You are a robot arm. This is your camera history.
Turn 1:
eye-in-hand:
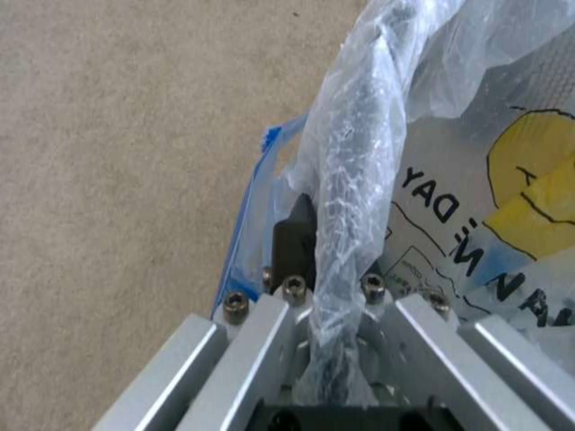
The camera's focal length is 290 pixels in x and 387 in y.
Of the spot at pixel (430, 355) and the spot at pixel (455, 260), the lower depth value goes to the spot at pixel (430, 355).
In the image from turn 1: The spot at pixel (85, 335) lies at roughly 0.345 meters from the camera.
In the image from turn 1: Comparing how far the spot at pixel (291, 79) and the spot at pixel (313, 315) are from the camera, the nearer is the spot at pixel (313, 315).
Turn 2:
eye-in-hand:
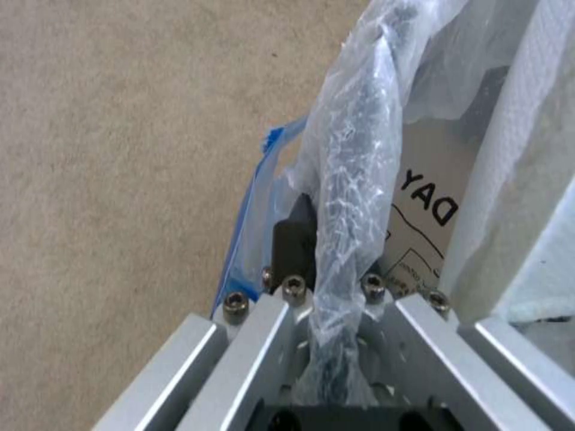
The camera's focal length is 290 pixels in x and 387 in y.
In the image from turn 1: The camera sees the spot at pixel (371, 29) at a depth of 0.098 meters.
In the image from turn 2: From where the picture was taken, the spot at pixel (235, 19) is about 0.629 meters away.
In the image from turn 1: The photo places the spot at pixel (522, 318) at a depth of 0.204 meters.
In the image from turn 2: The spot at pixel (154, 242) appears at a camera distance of 0.417 meters.
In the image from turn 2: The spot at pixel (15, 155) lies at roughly 0.410 meters from the camera.
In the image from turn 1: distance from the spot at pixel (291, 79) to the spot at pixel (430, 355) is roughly 0.493 meters
